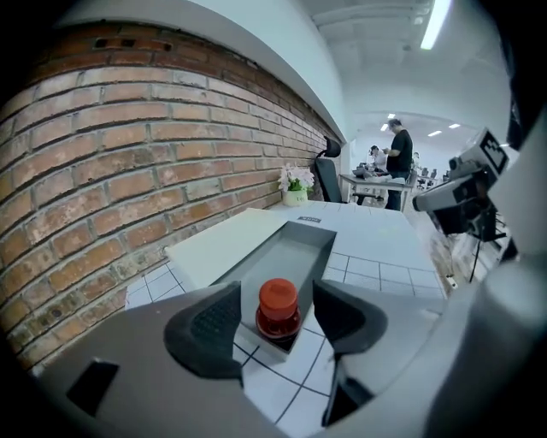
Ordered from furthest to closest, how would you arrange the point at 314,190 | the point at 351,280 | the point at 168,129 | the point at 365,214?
the point at 314,190 → the point at 365,214 → the point at 168,129 → the point at 351,280

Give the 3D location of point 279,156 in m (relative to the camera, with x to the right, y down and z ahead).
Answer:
(0.030, -0.326, 0.641)

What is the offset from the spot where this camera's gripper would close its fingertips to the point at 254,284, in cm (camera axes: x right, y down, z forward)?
(-4.4, 6.5, 10.6)

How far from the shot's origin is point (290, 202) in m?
0.619

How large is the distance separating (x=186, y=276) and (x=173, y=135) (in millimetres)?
340

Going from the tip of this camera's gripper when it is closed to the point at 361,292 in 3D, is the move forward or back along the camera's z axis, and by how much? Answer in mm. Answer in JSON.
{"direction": "back", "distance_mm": 55}

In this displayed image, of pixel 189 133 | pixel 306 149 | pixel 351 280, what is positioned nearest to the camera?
pixel 351 280

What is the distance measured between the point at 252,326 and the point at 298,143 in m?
0.949

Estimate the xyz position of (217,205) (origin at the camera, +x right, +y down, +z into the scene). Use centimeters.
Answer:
(-18.4, -4.3, 39.9)

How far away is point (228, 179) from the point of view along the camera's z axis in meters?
0.418

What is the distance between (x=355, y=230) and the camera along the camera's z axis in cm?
35.8

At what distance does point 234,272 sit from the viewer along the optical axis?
20.1cm

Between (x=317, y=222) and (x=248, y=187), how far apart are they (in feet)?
0.967

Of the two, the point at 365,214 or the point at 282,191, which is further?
the point at 282,191

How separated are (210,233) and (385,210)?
68.3 centimetres

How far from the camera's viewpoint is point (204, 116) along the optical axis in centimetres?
29.8

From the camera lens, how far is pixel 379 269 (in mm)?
210

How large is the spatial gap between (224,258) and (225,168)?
325 millimetres

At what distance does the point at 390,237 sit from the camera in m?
0.296

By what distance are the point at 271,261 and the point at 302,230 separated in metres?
0.102

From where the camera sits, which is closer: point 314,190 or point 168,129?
point 168,129

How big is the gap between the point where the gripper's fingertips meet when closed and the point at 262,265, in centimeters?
15.7

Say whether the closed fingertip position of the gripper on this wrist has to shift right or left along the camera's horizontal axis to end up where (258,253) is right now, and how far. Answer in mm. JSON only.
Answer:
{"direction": "left", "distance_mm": 39}

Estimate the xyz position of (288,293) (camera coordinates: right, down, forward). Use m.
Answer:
(0.011, 0.059, 0.092)

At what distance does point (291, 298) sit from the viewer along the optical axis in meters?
0.094

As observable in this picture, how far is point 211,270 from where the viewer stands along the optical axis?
0.527ft

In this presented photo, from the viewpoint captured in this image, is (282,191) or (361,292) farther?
(282,191)
